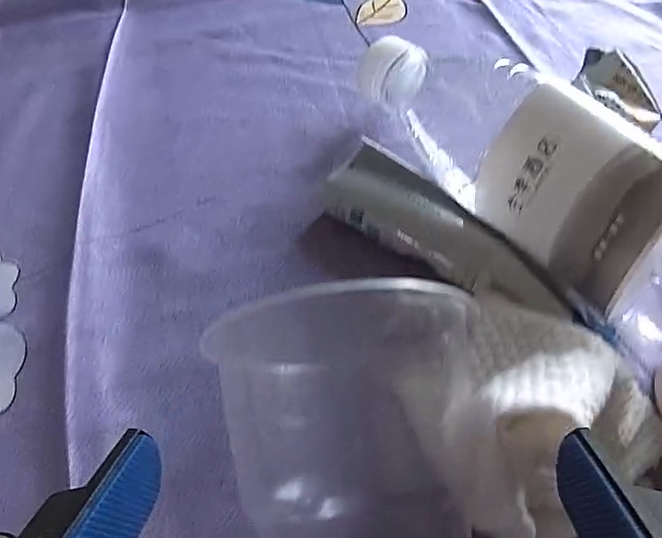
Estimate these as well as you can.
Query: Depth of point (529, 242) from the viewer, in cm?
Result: Somewhere near 18.4 centimetres.
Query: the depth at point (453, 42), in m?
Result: Roughly 0.305 metres from the viewpoint.
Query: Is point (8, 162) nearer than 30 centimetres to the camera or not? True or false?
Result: true
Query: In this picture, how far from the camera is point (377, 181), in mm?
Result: That's 208 millimetres.
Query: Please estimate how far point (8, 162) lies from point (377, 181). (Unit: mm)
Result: ~185 millimetres
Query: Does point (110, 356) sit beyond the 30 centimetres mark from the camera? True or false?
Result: false
